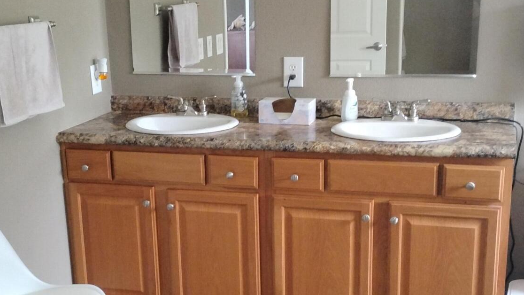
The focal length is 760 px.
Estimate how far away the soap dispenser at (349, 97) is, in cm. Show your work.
Edge pixels: (349, 77), (349, 121)
Actual size ≈ 19.1 cm
Apparent size = 121 - 77 = 44 px
Depth = focal length · actual size / apparent size = 760 · 19.1 / 44 = 329.9 cm
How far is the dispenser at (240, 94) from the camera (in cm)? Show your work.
Edge pixels: (239, 74), (239, 119)
Actual size ≈ 20.0 cm
Apparent size = 119 - 74 = 45 px
Depth = focal length · actual size / apparent size = 760 · 20.0 / 45 = 337.8 cm
